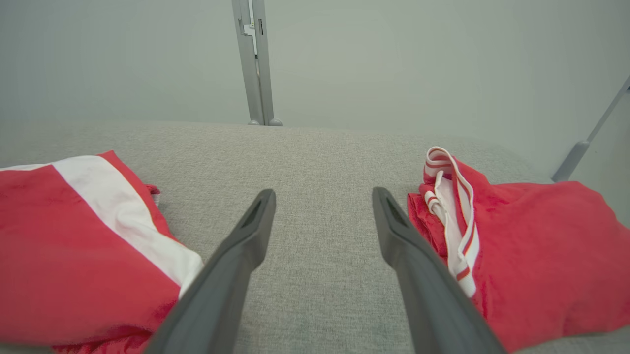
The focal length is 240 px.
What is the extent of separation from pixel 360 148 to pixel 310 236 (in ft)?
0.58

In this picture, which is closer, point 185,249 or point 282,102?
point 185,249

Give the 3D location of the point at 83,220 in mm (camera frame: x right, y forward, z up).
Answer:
(-185, 189, -35)

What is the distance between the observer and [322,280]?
183mm

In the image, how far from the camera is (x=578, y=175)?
0.73 meters

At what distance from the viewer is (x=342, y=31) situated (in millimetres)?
592

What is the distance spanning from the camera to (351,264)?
19.3 centimetres

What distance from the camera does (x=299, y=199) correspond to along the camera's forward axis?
25.1 cm

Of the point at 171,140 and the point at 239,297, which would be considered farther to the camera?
the point at 171,140

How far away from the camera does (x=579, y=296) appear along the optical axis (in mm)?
148

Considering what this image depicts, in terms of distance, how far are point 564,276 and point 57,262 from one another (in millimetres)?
327

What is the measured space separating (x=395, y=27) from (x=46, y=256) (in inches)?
27.46

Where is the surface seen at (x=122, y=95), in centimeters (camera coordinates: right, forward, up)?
(-58.5, 72.4, 25.2)

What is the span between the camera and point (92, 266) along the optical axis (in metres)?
0.14

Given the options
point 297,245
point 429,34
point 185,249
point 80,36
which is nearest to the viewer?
point 185,249

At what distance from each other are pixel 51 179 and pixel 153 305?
0.580 ft

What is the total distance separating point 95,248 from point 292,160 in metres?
0.21

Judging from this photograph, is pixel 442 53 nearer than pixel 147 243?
No

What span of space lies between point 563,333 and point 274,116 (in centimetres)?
71.9

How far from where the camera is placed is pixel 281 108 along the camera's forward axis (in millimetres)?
726

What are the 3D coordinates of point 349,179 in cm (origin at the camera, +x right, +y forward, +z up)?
(4.1, 28.3, -0.2)

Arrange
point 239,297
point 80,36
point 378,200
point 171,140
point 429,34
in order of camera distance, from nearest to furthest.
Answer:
point 239,297, point 378,200, point 171,140, point 429,34, point 80,36

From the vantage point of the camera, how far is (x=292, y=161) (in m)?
0.31
